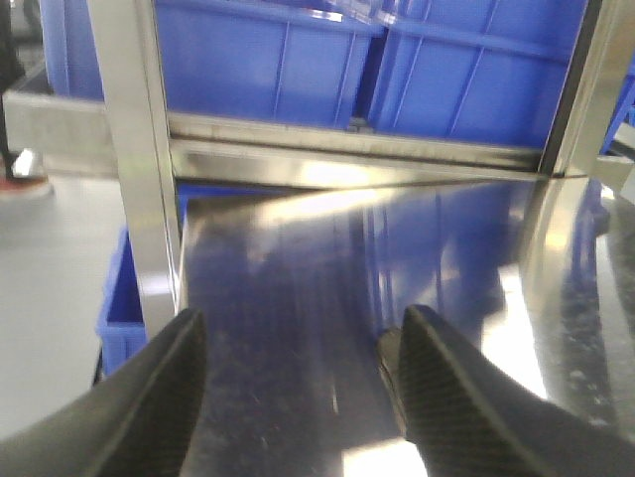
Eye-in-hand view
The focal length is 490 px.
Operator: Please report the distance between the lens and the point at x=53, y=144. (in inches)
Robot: 25 inches
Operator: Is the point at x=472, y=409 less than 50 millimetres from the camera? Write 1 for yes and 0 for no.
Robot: 0
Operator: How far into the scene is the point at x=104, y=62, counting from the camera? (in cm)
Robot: 55 centimetres
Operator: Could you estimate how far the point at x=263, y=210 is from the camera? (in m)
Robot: 0.63 metres
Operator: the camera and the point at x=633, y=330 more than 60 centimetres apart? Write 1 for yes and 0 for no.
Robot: 0
